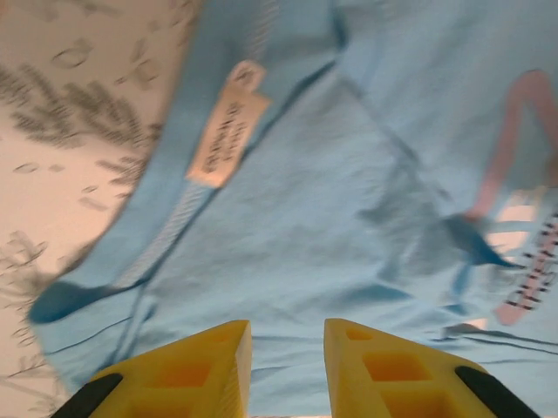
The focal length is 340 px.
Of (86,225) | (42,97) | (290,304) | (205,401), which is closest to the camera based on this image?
(205,401)

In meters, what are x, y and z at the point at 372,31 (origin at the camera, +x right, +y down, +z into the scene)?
(0.036, -0.071, 0.134)

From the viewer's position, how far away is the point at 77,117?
115 millimetres

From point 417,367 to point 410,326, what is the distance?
0.162 m

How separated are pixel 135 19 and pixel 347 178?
10.3cm

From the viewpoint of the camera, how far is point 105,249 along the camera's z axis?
0.447 feet

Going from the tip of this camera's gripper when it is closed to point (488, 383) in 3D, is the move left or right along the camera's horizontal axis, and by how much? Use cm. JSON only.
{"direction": "right", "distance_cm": 3.4}

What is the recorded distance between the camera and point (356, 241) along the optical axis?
0.174m

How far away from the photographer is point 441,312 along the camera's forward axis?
0.217 meters

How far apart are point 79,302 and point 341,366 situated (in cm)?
11.9

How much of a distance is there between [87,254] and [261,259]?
0.240 feet

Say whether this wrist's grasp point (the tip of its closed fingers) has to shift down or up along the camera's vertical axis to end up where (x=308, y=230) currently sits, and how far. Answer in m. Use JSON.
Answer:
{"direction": "up", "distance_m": 0.024}

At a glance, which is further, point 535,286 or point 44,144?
point 535,286

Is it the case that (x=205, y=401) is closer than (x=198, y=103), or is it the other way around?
(x=205, y=401)

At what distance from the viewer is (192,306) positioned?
0.160 meters

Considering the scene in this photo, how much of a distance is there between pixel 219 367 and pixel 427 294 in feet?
0.576

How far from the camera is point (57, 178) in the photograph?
121mm

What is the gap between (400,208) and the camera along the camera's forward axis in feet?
0.574

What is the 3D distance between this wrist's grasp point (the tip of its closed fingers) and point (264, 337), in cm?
9.5

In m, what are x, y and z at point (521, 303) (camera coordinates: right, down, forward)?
(0.177, 0.069, 0.248)

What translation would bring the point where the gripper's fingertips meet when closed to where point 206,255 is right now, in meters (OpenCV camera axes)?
(-0.036, -0.014, 0.058)

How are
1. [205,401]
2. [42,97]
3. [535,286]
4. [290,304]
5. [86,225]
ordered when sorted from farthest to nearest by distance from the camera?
1. [535,286]
2. [290,304]
3. [86,225]
4. [42,97]
5. [205,401]

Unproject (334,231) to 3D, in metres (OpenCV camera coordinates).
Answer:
(0.026, 0.011, 0.167)

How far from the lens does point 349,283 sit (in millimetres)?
185

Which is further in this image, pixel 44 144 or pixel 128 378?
pixel 44 144

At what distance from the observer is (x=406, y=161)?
0.164 m
